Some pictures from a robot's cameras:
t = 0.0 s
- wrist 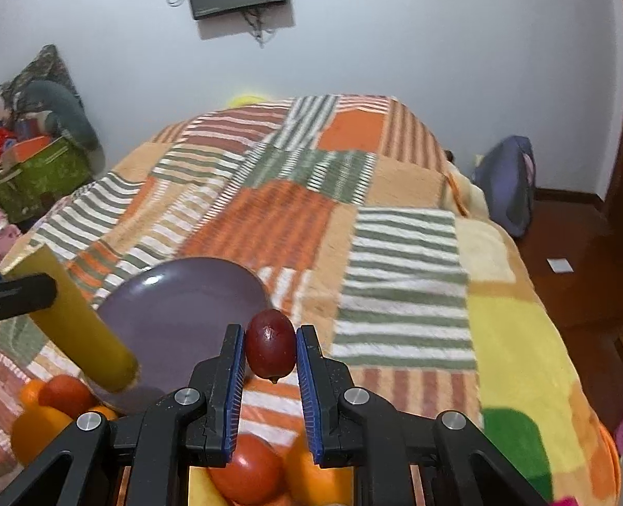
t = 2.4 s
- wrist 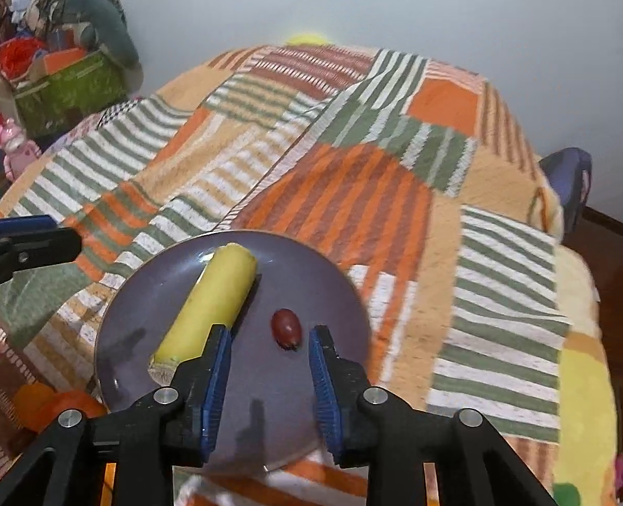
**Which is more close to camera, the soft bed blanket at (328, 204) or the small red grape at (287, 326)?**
The small red grape

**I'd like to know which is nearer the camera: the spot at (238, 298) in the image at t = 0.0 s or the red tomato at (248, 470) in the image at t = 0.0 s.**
The red tomato at (248, 470) in the image at t = 0.0 s

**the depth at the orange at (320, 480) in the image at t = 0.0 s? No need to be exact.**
About 6 inches

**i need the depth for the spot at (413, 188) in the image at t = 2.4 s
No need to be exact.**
About 14 inches

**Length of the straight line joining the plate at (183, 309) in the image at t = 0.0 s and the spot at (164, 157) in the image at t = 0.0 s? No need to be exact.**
About 15 inches

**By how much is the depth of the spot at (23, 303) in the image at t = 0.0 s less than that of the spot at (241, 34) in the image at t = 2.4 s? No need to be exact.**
40 inches

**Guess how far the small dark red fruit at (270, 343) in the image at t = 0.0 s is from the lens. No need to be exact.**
About 4 inches

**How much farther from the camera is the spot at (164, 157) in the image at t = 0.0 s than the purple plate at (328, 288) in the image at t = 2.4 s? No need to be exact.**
13 inches

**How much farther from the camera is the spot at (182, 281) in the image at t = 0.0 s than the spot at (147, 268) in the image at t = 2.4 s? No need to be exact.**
3 inches

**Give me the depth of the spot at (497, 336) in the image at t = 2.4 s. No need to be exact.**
About 8 inches

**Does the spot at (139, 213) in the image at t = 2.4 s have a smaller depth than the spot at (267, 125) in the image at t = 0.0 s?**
Yes

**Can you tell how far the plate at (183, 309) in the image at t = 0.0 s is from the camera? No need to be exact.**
About 12 inches

